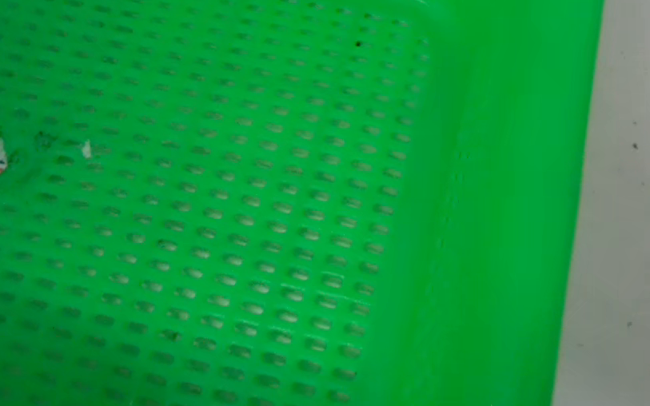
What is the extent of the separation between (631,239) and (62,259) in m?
0.200

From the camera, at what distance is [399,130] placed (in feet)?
0.662

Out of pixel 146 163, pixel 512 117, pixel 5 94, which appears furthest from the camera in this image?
pixel 5 94

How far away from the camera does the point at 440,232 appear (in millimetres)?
184

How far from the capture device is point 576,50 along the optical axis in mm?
97

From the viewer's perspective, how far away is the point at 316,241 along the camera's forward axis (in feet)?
0.653

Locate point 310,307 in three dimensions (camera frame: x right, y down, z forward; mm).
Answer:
(-2, 33, 193)

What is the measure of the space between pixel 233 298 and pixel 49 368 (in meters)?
0.060

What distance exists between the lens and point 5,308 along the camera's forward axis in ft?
0.723

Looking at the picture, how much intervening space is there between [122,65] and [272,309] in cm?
11.1

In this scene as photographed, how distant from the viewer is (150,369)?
0.202 meters

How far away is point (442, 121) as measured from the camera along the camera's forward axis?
7.79 inches

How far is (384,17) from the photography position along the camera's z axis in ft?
0.708

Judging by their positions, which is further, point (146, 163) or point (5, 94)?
point (5, 94)

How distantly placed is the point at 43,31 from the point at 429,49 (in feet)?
0.503

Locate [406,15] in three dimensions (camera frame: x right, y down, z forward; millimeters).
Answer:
(34, -71, 213)

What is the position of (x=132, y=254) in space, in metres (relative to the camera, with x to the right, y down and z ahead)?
(-0.062, 0.016, 0.215)

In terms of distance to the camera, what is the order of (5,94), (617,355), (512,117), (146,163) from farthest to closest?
1. (5,94)
2. (146,163)
3. (617,355)
4. (512,117)

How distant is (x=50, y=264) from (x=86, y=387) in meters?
0.042

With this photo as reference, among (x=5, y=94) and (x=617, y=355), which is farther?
(x=5, y=94)

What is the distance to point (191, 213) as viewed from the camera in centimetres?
21.3

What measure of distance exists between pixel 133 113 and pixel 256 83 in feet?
0.151
